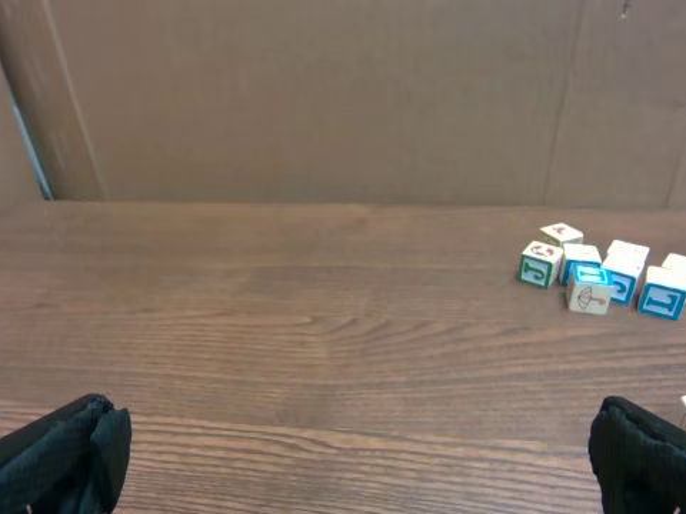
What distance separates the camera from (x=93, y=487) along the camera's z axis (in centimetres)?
8.5

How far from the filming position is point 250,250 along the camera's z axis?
0.52 metres

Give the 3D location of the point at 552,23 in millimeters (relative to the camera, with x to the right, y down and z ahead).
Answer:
(225, -251, 495)

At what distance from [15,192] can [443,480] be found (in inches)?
27.94

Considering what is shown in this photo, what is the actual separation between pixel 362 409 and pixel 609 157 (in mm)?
452

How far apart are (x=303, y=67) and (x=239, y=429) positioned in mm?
429

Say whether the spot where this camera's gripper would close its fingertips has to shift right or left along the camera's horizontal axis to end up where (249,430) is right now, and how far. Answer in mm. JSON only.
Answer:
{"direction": "left", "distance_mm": 60}

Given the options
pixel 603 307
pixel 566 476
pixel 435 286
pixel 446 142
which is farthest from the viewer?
pixel 446 142

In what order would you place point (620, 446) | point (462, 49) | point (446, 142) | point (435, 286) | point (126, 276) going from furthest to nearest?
point (446, 142)
point (462, 49)
point (126, 276)
point (435, 286)
point (620, 446)

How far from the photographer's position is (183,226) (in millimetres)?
589

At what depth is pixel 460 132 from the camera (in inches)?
22.42

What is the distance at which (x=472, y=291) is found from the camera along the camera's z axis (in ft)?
1.41

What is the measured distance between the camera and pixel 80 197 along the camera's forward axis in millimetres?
723

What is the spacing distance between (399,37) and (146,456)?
0.48m

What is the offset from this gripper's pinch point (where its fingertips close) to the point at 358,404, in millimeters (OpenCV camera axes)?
(11, 68, 223)

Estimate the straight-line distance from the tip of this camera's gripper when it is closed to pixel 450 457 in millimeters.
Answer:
214

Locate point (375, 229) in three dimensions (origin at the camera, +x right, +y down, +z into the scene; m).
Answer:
(0.038, -0.033, 0.556)

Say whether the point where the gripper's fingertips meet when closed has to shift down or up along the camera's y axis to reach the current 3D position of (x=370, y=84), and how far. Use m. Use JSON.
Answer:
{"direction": "up", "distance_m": 0.241}

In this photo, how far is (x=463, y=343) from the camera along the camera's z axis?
1.210 feet

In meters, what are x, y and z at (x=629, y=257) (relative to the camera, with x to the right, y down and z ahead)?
(0.256, 0.001, 0.412)

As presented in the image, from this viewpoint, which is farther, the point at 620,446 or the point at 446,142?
the point at 446,142

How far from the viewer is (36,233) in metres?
0.59

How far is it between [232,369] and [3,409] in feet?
0.53

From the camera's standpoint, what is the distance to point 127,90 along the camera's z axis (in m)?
0.62

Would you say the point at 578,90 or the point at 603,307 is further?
the point at 578,90

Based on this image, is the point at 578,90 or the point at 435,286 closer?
the point at 435,286
